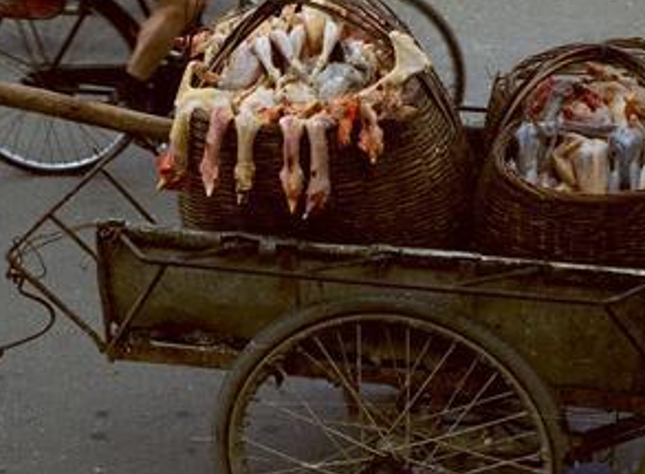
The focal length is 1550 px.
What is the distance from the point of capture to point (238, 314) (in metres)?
3.73

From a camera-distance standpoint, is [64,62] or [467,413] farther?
[64,62]

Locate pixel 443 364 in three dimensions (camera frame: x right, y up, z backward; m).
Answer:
(0.28, -0.30, -3.61)

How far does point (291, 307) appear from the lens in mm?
3671

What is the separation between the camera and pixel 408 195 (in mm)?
3697

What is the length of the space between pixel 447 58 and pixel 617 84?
11.1 ft

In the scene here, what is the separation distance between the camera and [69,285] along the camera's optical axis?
555cm

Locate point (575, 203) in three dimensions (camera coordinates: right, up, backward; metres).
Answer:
(0.58, 0.08, -3.52)

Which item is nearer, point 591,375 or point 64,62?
point 591,375

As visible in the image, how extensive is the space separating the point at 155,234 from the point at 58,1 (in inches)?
114

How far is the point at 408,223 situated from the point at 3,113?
3541 millimetres

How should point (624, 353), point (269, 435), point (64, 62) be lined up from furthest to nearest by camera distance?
1. point (64, 62)
2. point (269, 435)
3. point (624, 353)

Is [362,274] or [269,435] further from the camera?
[269,435]

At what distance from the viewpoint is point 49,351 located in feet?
16.8

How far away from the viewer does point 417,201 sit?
3710 mm

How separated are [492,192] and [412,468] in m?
0.69

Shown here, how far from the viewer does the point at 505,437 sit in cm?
369

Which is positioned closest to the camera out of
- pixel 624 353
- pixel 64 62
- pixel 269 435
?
pixel 624 353

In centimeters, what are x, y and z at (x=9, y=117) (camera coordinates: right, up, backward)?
(-133, 51, -683)

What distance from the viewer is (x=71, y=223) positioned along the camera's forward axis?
19.8ft

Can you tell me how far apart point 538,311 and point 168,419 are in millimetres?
1562

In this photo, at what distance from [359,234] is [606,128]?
2.15 ft

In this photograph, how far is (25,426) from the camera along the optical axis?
4687mm
